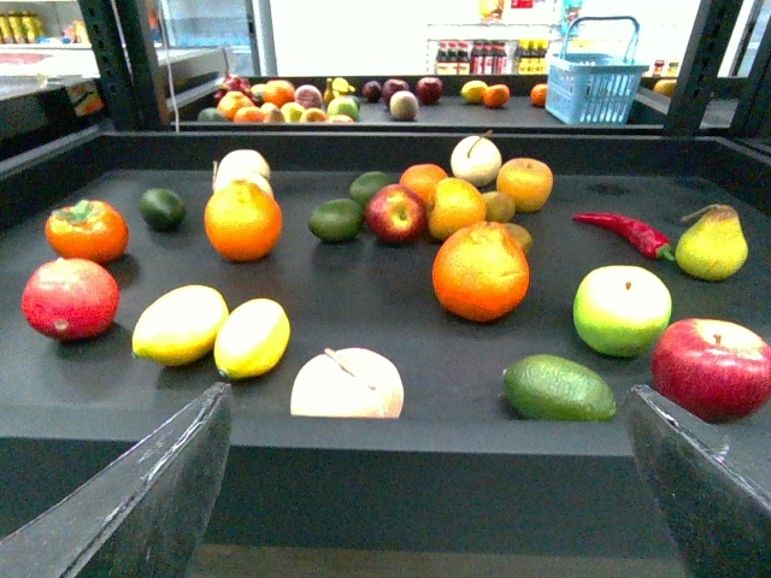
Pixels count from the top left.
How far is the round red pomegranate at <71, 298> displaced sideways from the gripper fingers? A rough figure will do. 29 cm left.
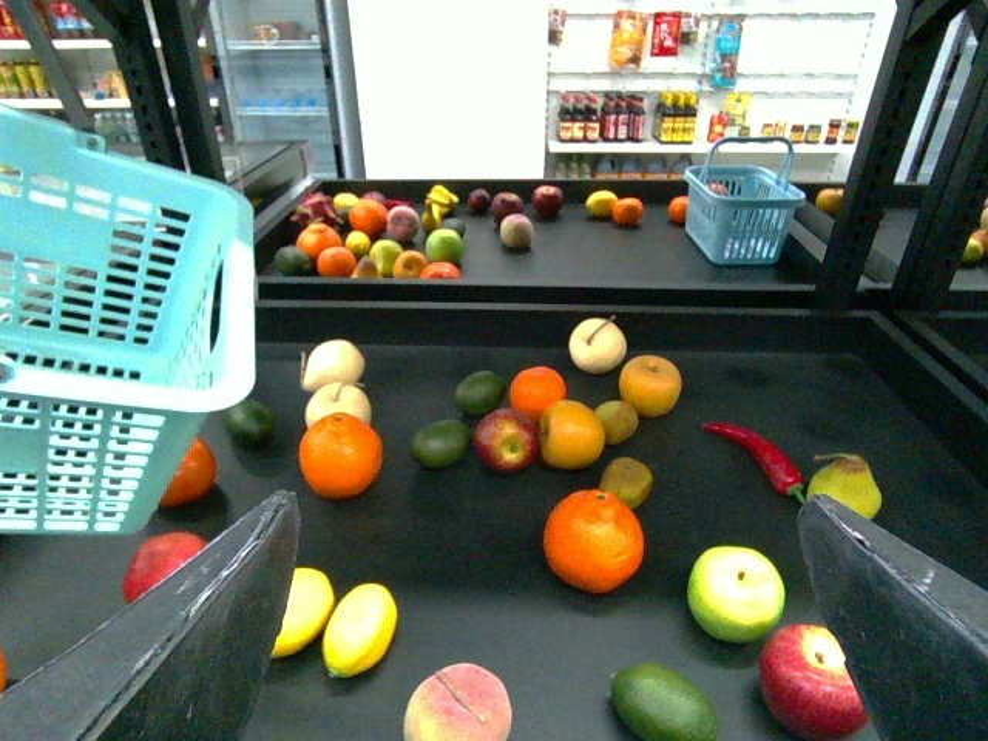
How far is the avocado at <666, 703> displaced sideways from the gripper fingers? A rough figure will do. 12 cm right.
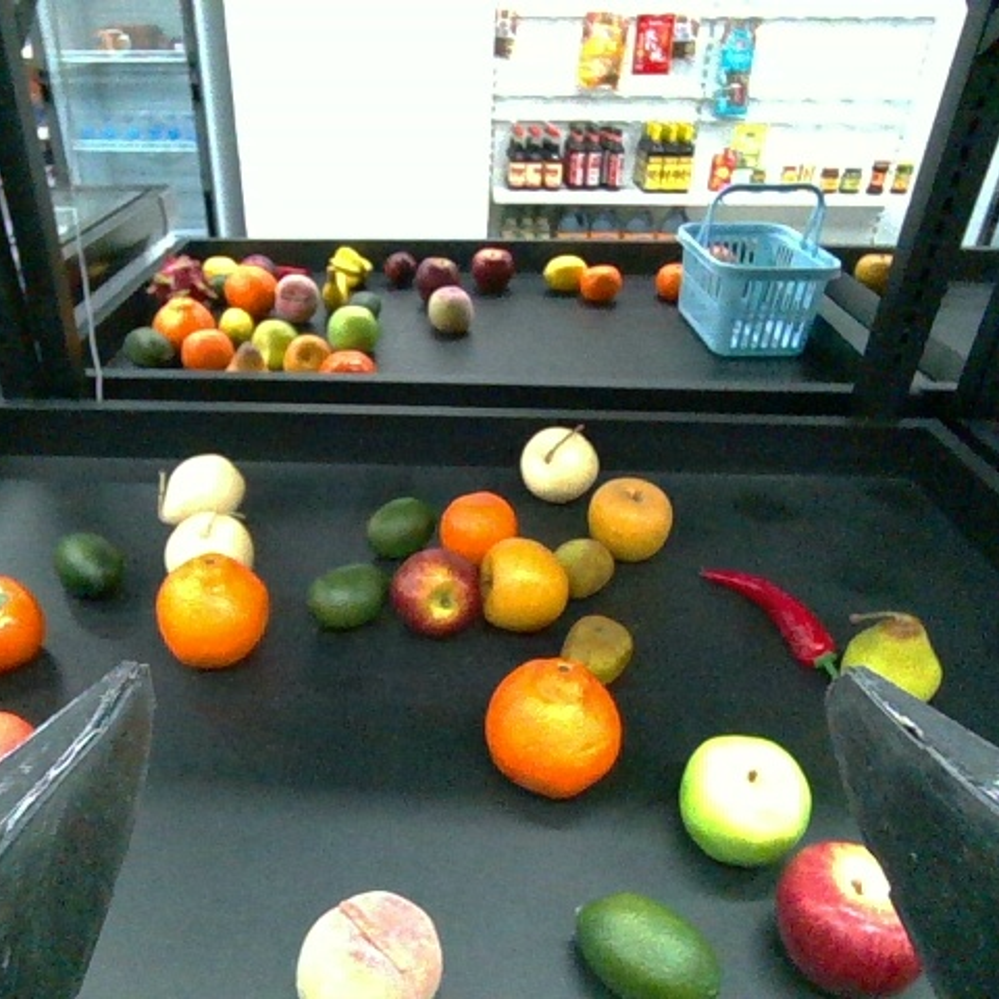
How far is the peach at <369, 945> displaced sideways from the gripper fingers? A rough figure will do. 3 cm left.
